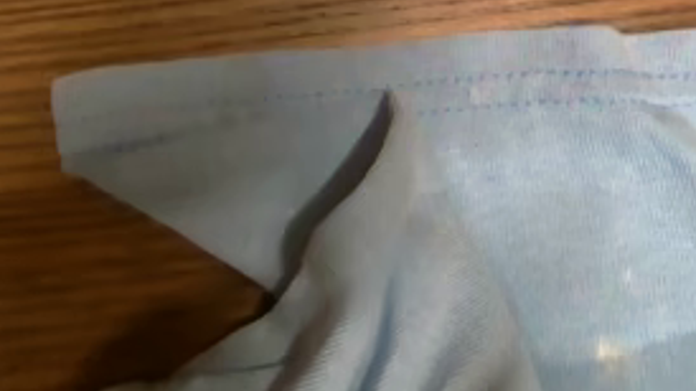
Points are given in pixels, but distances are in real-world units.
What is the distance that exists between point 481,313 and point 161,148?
0.233 ft

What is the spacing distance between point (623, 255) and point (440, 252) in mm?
38

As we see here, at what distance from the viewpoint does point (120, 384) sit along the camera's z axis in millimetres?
163

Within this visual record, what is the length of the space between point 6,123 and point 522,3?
4.07 inches

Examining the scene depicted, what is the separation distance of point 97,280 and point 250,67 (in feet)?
0.17

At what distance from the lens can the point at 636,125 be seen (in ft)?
0.54

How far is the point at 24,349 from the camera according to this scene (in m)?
0.16

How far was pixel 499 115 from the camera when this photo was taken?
164 millimetres

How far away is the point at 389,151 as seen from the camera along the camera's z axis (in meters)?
0.16

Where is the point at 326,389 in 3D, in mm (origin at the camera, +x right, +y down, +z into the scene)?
(-4, 38, 165)

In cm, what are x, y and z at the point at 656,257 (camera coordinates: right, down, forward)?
(6.4, 1.3, 16.7)

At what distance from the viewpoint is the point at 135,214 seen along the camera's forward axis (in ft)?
0.53

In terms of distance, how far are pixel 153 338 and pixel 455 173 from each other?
0.07 metres

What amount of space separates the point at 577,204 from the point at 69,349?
0.10m

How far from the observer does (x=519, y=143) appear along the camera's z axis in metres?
0.17

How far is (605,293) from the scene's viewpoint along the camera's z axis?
0.546ft

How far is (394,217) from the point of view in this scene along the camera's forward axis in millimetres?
165

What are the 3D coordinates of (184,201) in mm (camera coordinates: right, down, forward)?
(-31, 1, 163)
